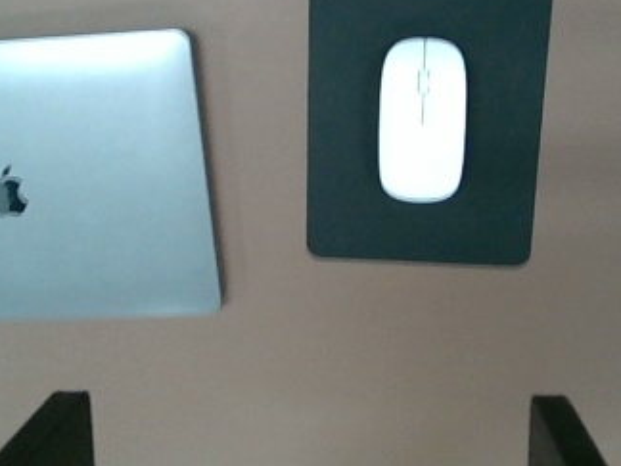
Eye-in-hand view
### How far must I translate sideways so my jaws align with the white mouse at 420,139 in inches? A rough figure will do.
It's 2 inches to the right.

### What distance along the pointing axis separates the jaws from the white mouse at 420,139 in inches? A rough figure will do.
About 14 inches along the axis.

